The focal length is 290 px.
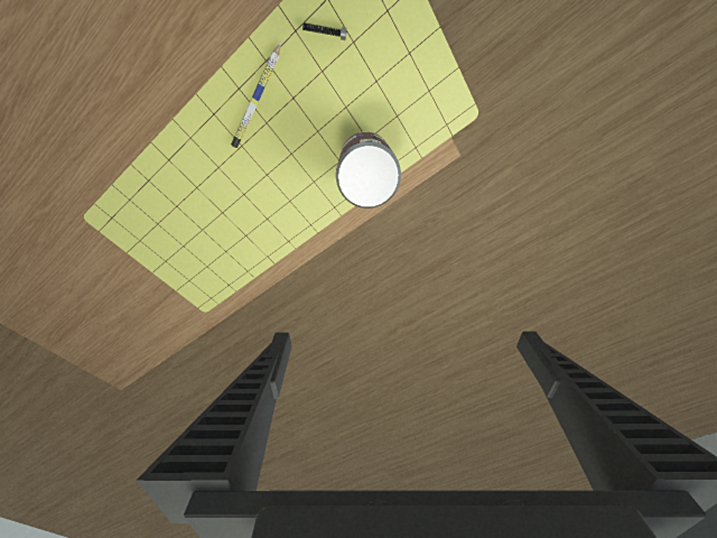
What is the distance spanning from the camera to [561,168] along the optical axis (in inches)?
44.55

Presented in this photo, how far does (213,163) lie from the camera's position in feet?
1.381

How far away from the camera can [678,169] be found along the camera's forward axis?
1.138 metres

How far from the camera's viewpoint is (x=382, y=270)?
136.0 cm

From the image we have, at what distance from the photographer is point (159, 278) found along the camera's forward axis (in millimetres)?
522

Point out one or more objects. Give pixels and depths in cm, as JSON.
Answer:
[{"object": "bolt", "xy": [325, 30], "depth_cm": 33.9}, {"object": "can", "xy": [368, 170], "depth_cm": 32.2}, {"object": "pencil", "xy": [257, 95], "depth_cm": 37.1}]

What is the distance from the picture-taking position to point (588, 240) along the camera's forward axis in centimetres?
129.0

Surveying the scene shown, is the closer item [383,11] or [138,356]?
[383,11]

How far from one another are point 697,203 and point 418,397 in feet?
5.316

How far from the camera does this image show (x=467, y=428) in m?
2.019

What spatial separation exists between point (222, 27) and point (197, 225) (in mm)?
269

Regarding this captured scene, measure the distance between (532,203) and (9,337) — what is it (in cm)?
268.2

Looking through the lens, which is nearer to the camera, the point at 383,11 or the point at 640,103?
the point at 383,11

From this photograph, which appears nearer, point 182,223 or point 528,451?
point 182,223

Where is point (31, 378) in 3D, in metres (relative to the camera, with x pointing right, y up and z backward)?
(-1.926, -0.644, -1.717)

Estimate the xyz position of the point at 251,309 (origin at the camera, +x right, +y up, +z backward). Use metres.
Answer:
(-0.541, -0.207, -1.472)

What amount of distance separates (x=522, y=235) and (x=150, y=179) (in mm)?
1330

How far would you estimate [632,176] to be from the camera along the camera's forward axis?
1.149 meters
